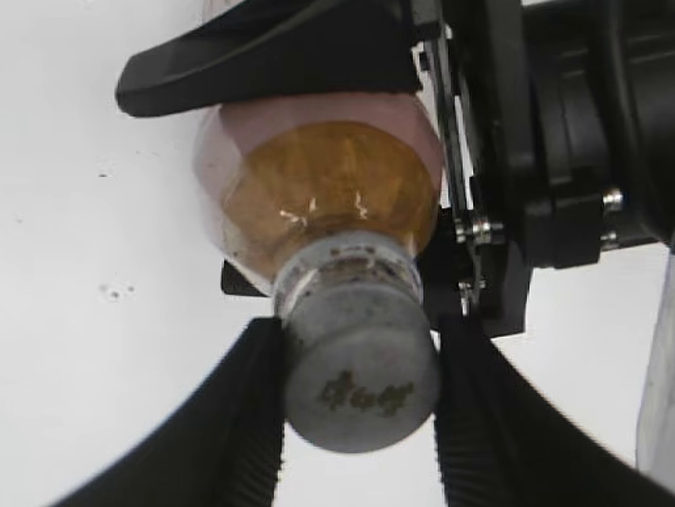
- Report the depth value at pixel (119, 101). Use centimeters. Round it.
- About 14 cm
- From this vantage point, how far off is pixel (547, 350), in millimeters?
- About 441 mm
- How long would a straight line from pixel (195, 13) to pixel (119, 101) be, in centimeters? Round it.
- About 16 cm
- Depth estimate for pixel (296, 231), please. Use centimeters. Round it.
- About 13 cm
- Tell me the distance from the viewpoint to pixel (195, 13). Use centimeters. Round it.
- About 28 cm
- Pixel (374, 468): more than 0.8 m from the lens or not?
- No
